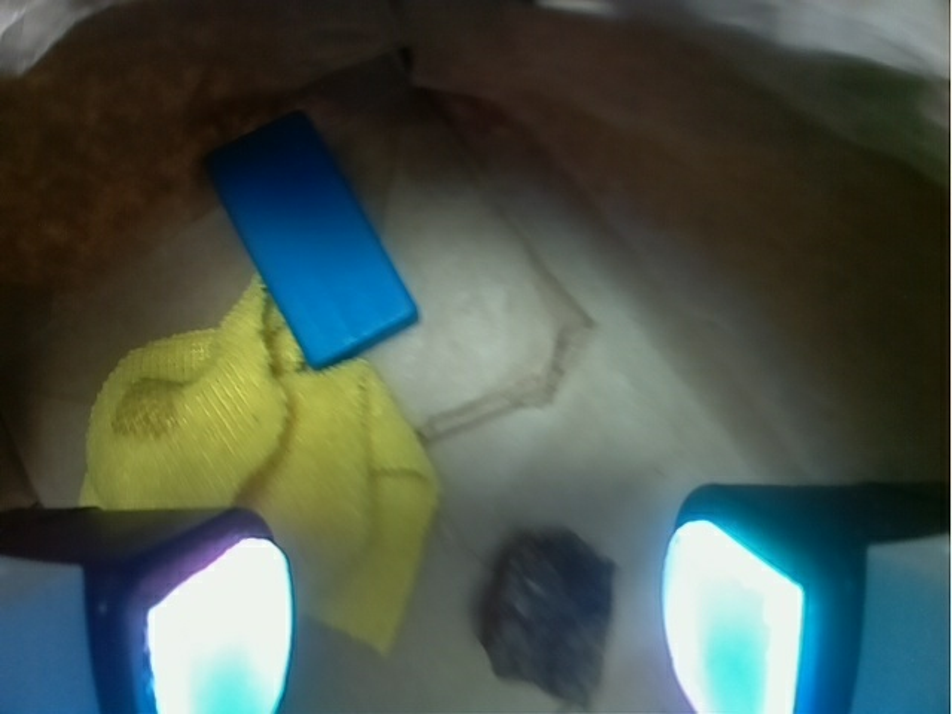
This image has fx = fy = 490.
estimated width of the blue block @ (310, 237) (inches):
1
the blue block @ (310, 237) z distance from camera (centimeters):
12
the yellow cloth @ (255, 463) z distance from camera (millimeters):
99
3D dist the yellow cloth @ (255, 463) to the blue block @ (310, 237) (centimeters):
6
